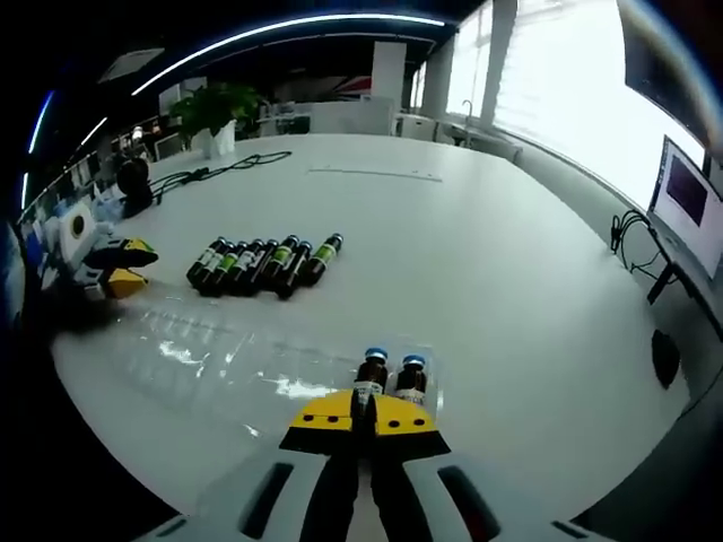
what depth is the large white oval counter at x=475, y=260 at
(Unit: centimetres)
Answer: about 26.3 centimetres
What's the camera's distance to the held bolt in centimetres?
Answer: not in frame
Can you see a potted plant?
Answer: yes
What depth would a depth sensor at the camera report for the spot at pixel x=412, y=85 in centimetres?
Answer: about 429.9 centimetres
From the camera, how far is the spot at pixel x=392, y=89 in centimetres?
Answer: about 393.6 centimetres
